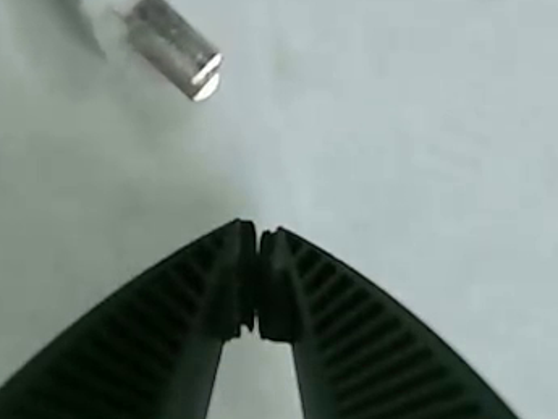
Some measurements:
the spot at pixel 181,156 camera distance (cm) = 12.5
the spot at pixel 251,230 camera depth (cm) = 12.5
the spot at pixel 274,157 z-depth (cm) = 12.6
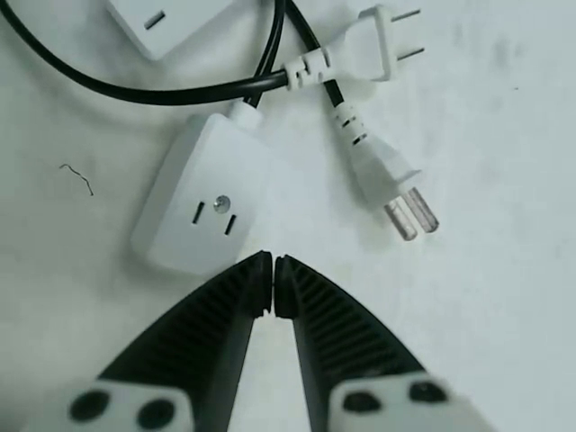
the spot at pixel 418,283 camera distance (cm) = 15.3
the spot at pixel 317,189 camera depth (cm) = 14.7
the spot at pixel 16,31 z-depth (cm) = 12.7
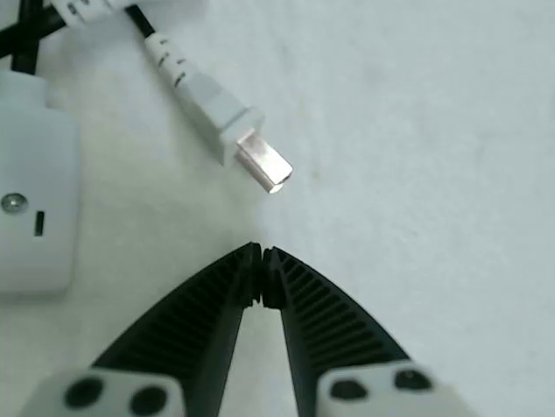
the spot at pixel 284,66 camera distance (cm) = 11.5
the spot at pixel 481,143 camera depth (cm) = 12.3
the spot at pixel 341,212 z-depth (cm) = 12.5
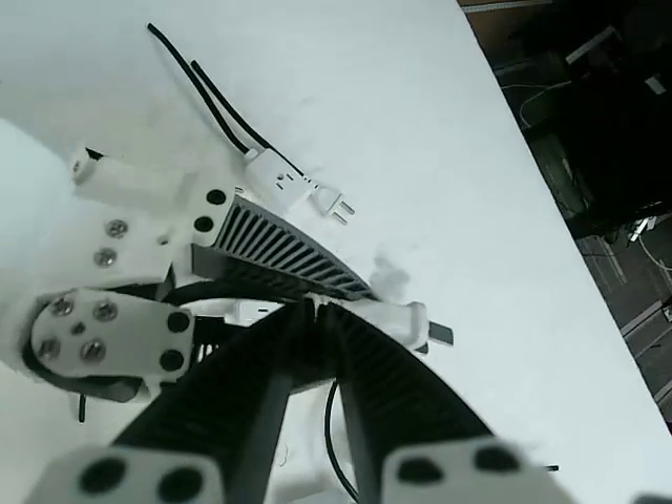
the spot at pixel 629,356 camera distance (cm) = 49.3
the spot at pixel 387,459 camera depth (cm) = 7.5
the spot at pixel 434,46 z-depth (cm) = 49.2
